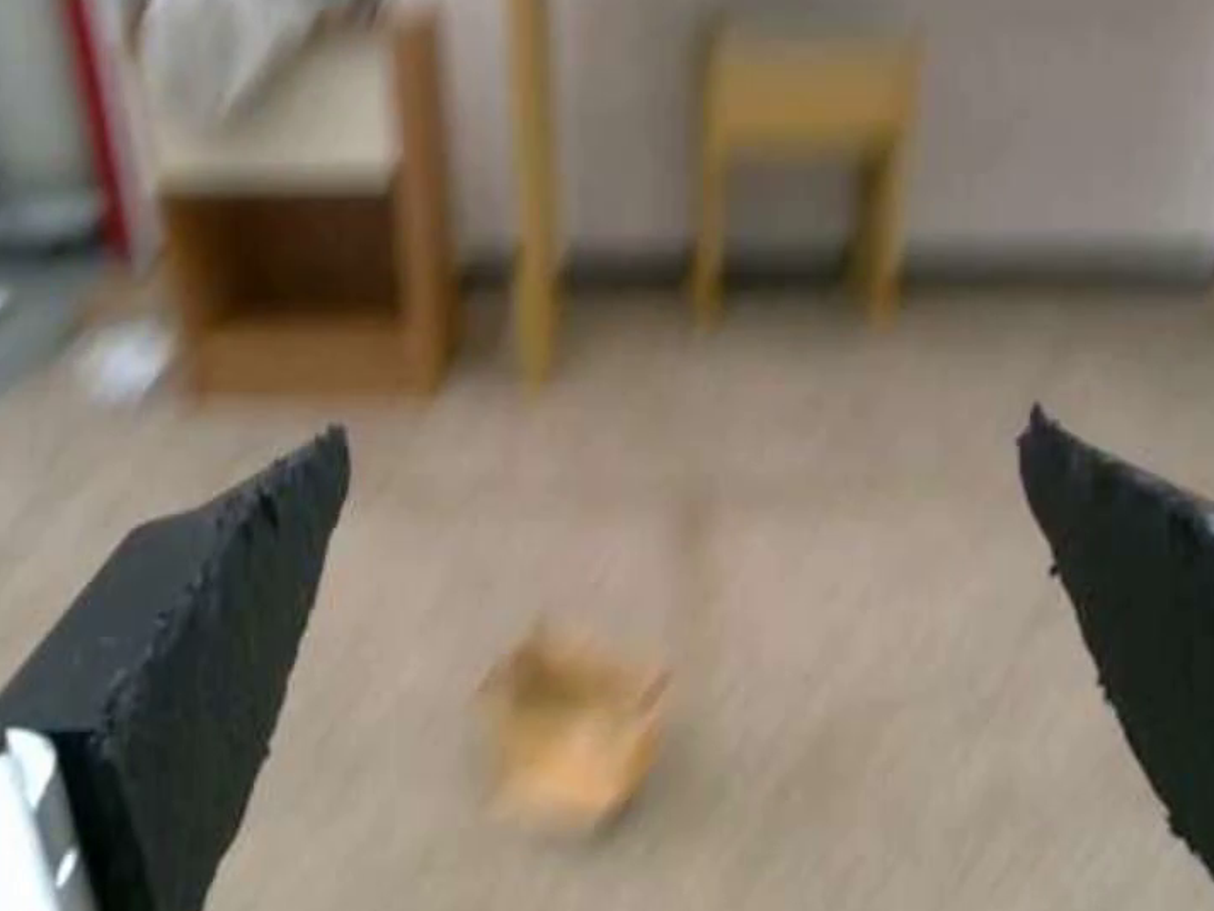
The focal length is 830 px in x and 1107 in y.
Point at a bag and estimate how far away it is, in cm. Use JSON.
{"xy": [571, 722], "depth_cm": 71.9}
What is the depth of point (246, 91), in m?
1.12
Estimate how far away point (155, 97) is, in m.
1.15
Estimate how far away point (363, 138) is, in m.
1.19
